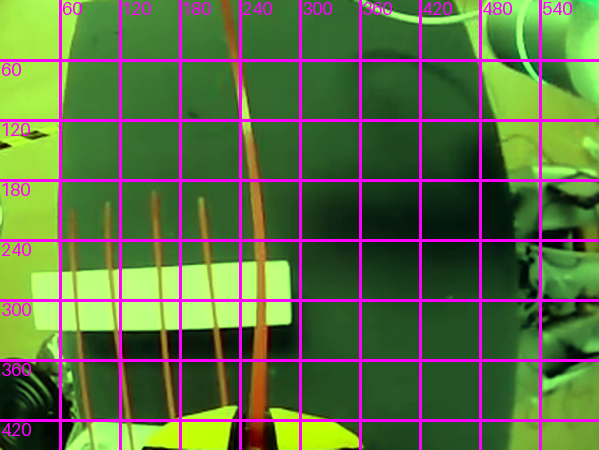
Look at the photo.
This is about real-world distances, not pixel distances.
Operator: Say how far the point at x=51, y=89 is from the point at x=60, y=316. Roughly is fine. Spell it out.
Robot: One hundred thirty-three centimetres
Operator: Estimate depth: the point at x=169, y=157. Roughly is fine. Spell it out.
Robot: Forty-six centimetres
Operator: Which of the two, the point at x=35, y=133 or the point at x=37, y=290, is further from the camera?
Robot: The point at x=35, y=133
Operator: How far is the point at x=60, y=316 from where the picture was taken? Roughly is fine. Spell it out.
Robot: Thirty-two centimetres
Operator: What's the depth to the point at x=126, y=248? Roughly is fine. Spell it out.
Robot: Forty-four centimetres
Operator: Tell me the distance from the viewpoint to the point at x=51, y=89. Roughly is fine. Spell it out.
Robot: One hundred nineteen centimetres
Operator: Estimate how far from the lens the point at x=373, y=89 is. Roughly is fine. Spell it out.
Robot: Fifty-two centimetres
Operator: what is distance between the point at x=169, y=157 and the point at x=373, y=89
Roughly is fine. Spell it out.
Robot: Thirty-one centimetres
